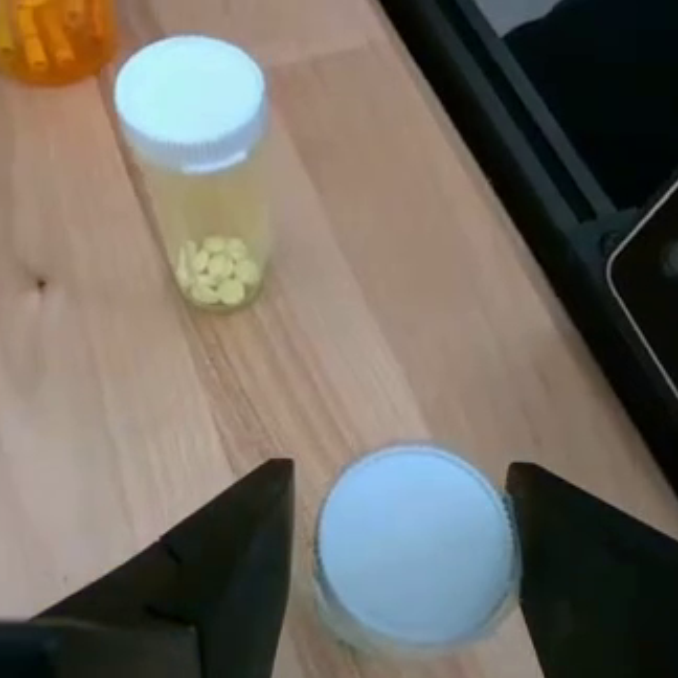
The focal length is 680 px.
Measured in 3D, the distance from the white cap located at (x=189, y=93) to the orange bottle located at (x=49, y=36) is 9.9 cm.
Between the white cap located at (x=189, y=93) and the orange bottle located at (x=49, y=36), the object deeper in the scene is the orange bottle.
The physical width of the white cap located at (x=189, y=93) comes out to 2.7 cm.
